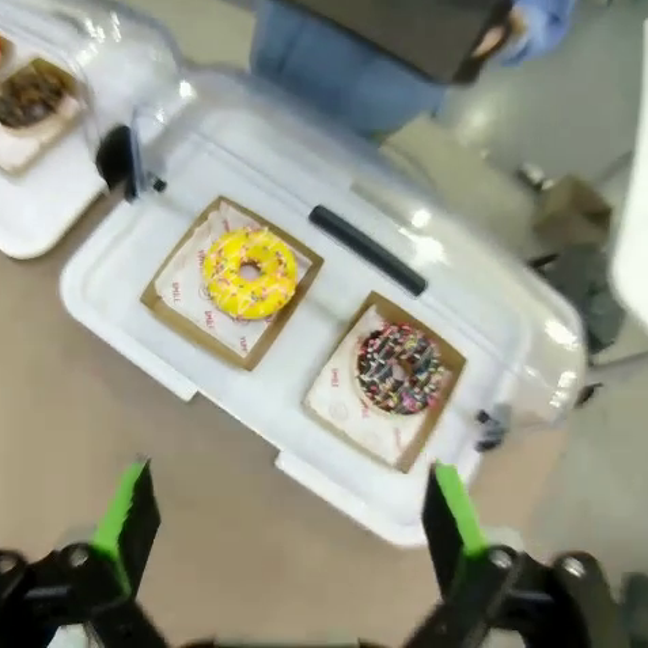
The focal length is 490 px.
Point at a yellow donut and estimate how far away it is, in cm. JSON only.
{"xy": [242, 298], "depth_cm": 46.8}
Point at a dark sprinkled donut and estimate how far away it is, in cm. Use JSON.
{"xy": [402, 375], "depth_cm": 47.6}
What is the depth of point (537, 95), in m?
1.921
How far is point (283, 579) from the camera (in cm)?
44.6
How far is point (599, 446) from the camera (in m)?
1.430
